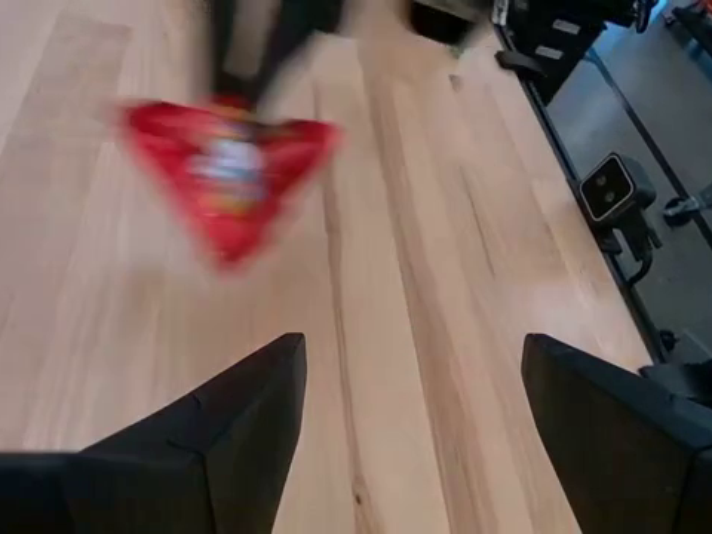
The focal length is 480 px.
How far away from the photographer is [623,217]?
376mm

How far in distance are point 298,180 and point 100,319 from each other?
0.424ft

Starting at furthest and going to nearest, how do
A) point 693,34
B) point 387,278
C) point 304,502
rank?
point 693,34, point 387,278, point 304,502

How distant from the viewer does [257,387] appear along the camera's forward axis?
7.7 centimetres

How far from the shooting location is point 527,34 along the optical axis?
712mm

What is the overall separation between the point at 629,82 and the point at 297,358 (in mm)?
3336

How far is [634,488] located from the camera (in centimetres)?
6.6

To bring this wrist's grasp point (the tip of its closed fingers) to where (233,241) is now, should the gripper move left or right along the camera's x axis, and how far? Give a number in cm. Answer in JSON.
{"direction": "left", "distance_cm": 5.9}

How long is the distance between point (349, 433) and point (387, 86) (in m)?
0.315

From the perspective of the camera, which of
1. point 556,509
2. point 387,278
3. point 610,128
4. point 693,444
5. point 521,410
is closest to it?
point 693,444

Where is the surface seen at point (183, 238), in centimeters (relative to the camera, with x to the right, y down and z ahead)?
(-10.0, -1.7, 28.3)

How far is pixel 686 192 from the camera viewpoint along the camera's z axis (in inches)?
86.62

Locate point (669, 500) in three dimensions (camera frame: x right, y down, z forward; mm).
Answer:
(41, 30, 59)

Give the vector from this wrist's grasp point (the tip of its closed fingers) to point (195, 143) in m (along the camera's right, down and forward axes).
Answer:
(-0.072, -0.064, 0.065)

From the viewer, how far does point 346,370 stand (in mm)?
262

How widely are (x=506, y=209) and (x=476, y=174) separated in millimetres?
41

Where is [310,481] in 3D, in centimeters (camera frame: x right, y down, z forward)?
(-2.1, 10.0, 22.4)

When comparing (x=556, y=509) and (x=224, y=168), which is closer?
(x=224, y=168)

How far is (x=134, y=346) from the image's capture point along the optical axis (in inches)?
9.41

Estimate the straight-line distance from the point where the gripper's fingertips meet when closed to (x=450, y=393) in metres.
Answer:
0.175

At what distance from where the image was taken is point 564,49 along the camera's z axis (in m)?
0.734

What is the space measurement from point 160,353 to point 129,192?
108 mm

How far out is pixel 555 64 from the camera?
0.750 m

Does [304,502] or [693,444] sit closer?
[693,444]

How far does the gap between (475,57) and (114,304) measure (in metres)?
0.443

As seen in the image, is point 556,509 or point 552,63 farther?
point 552,63

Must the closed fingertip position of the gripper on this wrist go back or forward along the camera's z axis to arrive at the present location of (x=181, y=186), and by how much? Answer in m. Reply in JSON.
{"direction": "forward", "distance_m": 0.063}
